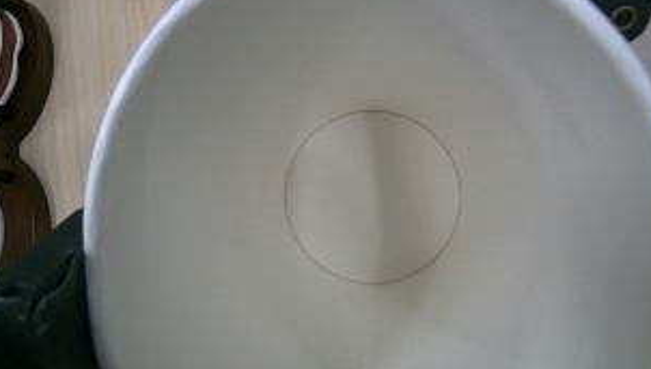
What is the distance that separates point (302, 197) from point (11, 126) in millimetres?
218

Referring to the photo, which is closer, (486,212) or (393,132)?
(486,212)

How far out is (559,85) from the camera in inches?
2.71

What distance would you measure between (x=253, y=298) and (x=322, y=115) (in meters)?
0.049

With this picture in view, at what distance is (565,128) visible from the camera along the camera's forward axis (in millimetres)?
73

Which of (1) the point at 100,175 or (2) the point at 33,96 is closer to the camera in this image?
(1) the point at 100,175

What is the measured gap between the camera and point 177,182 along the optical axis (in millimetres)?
81

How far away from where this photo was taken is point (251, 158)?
10.2 cm

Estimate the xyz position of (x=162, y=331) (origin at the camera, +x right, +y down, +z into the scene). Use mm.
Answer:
(-27, 24, 77)

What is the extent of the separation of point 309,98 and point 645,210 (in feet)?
0.215

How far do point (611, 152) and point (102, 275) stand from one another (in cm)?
7.5

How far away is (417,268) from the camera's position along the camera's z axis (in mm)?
134

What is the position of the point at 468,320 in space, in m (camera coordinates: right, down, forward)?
(0.029, 0.027, 0.096)

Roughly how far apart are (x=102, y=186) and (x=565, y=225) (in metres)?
0.073

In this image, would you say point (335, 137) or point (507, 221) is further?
point (335, 137)

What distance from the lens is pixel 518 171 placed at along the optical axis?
0.089 metres

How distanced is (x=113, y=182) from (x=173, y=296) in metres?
0.024

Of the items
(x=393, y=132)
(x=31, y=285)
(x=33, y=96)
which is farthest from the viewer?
(x=33, y=96)

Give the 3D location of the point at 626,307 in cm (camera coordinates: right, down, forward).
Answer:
(4.3, 1.7, 6.8)

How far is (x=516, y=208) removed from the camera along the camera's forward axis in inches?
3.60

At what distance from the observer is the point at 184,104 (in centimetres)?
7.4

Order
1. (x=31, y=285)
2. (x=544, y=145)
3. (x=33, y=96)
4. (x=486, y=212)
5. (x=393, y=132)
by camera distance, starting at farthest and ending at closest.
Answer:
(x=33, y=96) > (x=393, y=132) > (x=486, y=212) > (x=544, y=145) > (x=31, y=285)

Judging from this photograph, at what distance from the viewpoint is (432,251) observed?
0.433 feet
